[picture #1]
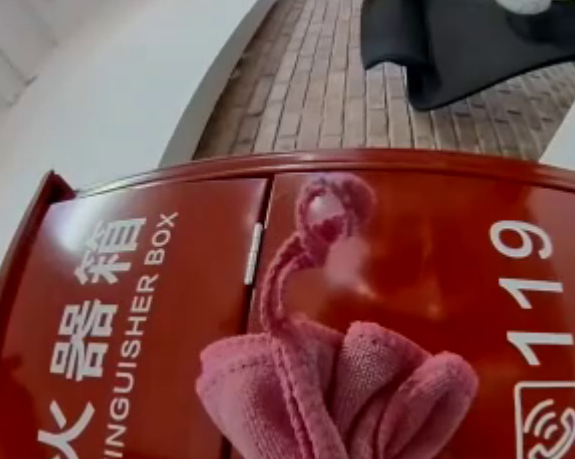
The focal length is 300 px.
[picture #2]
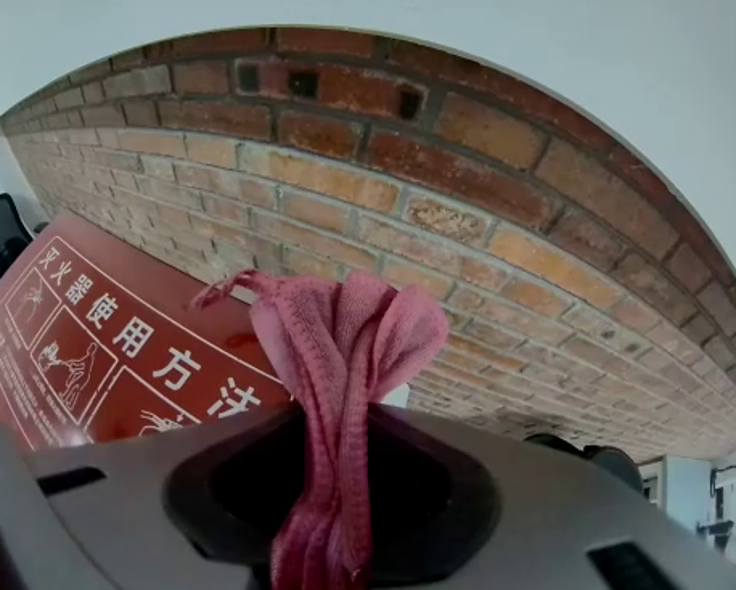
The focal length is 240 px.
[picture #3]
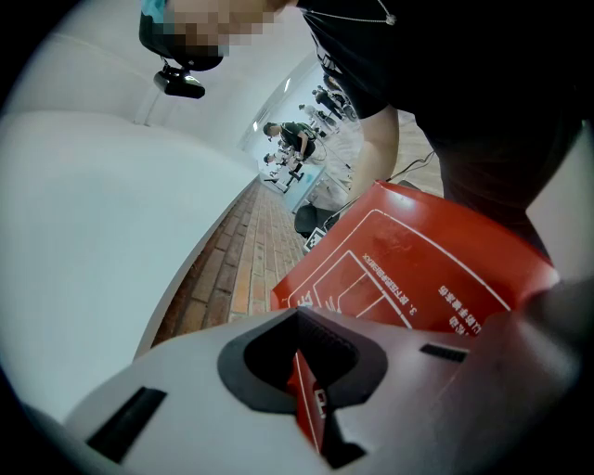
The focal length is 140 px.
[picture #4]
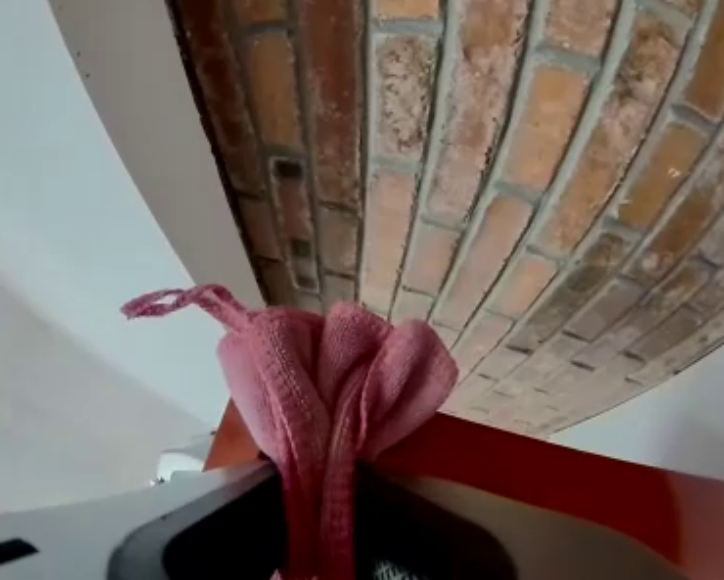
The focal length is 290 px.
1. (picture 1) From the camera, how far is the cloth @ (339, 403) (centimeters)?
8.6 centimetres
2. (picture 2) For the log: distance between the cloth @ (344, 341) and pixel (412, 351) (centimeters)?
3.2 centimetres
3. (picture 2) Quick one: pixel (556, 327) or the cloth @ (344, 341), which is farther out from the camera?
pixel (556, 327)
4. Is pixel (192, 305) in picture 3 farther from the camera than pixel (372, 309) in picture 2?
yes
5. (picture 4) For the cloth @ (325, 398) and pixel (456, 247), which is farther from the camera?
pixel (456, 247)
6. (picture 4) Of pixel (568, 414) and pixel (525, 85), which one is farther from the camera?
pixel (568, 414)
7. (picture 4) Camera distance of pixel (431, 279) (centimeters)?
39.4 centimetres
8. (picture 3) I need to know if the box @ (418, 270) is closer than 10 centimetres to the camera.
yes
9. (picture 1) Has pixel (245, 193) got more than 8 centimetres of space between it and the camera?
yes
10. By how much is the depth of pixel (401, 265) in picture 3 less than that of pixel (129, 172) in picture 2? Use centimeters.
29.7 centimetres
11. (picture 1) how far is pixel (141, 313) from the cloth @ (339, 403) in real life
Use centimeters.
11.8 centimetres
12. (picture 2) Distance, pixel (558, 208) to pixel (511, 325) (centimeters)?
22.3 centimetres
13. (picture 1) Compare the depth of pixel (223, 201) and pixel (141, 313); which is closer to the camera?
pixel (141, 313)
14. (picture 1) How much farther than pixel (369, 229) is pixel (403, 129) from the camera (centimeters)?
67.4 centimetres
